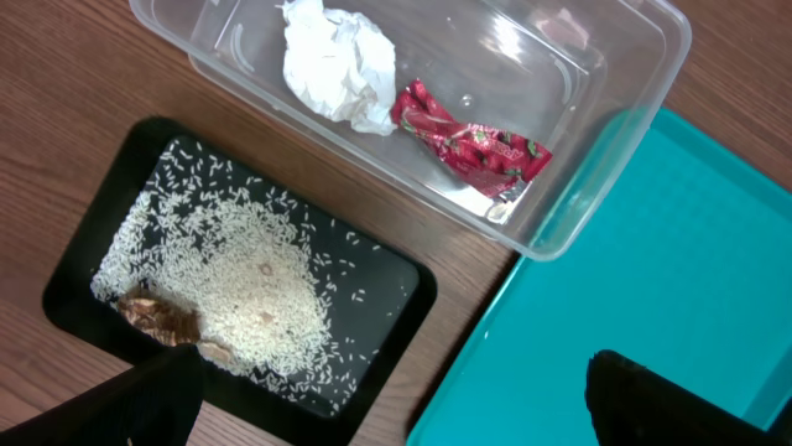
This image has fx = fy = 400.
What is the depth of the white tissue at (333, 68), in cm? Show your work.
True span ≈ 8.4 cm
Edge pixels: (283, 69), (393, 67)
Apparent span = √((393 - 283)² + (69 - 67)²) = 110 px
Distance from the camera = focal length · true span / apparent span = 400 · 8.4 / 110 = 30.5 cm
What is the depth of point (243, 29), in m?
0.331
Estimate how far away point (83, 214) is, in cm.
34.0
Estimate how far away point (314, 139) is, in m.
0.346
